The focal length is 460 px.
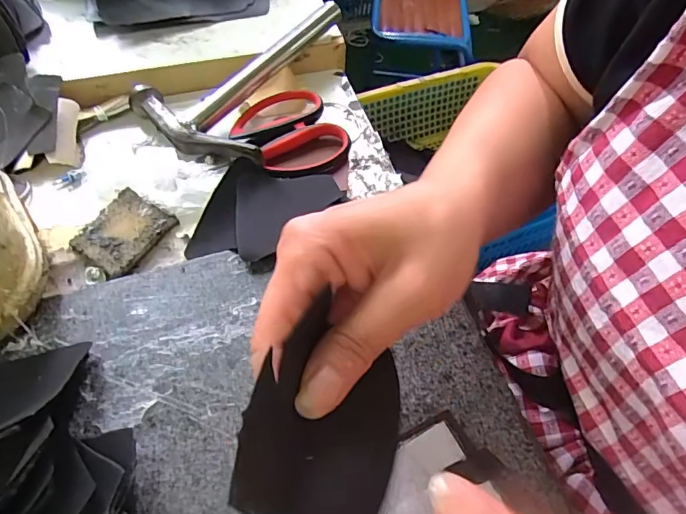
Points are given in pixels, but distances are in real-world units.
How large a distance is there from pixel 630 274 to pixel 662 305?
1.8 cm

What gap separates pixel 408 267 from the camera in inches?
6.87

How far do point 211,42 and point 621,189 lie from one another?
0.412 meters

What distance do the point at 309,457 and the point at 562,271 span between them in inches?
6.24

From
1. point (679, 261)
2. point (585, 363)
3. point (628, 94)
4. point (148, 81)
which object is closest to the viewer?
point (679, 261)

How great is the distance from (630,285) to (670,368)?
3.5cm

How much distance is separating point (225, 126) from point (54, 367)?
27.1cm

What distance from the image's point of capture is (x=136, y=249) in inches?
13.39

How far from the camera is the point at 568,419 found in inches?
12.18

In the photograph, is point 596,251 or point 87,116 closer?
point 596,251

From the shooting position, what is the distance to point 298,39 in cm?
44.8

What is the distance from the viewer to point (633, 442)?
21.3 centimetres

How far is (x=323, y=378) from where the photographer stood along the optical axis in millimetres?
170

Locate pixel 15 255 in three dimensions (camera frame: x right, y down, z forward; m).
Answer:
(-0.198, -0.001, 0.279)

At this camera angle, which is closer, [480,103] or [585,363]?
[585,363]

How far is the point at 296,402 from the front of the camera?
0.535 ft

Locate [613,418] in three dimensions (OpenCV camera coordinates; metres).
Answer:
(0.130, 0.078, 0.222)

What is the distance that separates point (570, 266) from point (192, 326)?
0.222 metres

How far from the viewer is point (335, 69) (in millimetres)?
491

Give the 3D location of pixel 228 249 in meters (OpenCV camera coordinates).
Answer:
(-0.082, -0.005, 0.330)

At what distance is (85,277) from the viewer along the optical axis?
33.5 cm

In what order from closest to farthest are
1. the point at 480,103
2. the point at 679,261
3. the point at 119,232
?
the point at 679,261, the point at 480,103, the point at 119,232

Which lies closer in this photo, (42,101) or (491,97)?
(491,97)
